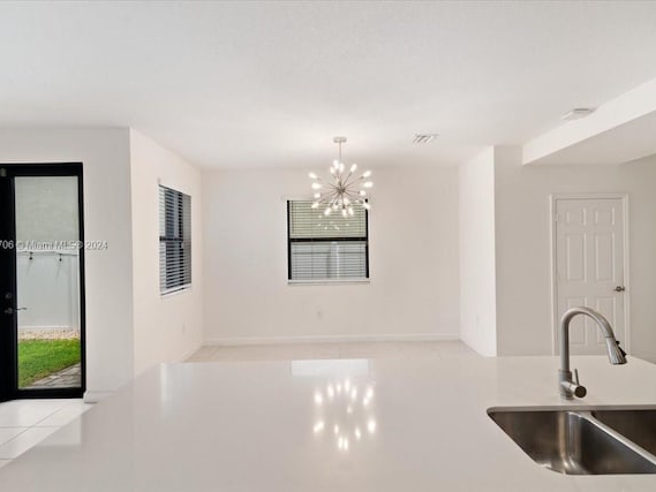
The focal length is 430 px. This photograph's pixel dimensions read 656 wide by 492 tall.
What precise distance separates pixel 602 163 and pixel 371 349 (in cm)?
368

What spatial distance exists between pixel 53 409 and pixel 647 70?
18.3 feet

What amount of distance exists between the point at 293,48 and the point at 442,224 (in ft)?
14.7

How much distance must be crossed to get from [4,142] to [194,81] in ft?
8.22

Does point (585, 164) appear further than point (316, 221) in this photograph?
No

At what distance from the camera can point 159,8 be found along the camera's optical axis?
2.10 meters

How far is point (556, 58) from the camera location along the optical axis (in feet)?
8.91

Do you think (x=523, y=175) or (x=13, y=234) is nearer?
(x=13, y=234)

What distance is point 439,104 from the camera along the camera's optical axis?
3.58 meters

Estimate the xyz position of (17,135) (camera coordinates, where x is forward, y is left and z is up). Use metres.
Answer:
(4.18, 3.02, 1.08)

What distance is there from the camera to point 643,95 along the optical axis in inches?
126

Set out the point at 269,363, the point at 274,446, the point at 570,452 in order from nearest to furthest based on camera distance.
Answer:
the point at 274,446 → the point at 570,452 → the point at 269,363

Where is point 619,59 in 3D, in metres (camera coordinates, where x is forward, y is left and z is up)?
(2.76, -1.89, 1.21)

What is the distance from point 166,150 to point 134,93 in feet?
6.15

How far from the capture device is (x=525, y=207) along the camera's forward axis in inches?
201

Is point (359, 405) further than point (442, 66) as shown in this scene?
No

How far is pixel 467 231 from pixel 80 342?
16.2 feet

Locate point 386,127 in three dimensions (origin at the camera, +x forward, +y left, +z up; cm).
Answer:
(425, -58, 118)

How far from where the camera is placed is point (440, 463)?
101 centimetres

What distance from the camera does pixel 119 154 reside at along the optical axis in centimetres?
416

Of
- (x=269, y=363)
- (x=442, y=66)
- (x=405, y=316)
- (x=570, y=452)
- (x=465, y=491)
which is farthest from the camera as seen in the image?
(x=405, y=316)

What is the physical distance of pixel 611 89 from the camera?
10.7ft

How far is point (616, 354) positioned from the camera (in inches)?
48.1
